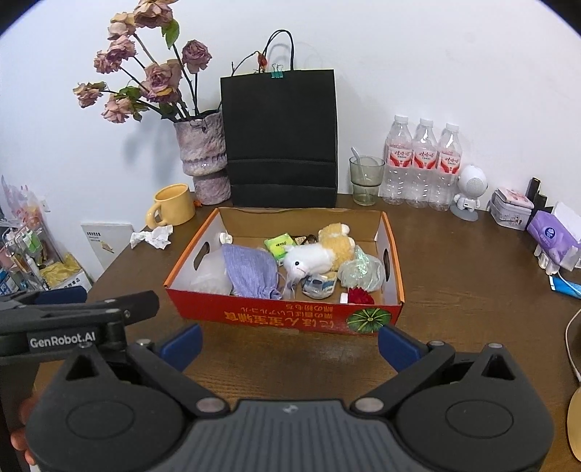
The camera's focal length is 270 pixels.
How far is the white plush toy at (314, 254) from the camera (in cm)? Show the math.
Real size ≈ 12.2 cm
Endpoints: (284, 267), (353, 239)
Size in the image = √((353 − 284)² + (267 − 239)²) = 74 px
Depth = focal length × real size / size in the image = 270 × 12.2 / 74 = 44.5 cm
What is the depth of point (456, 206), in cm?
60.5
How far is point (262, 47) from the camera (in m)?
0.50
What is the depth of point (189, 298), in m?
0.36
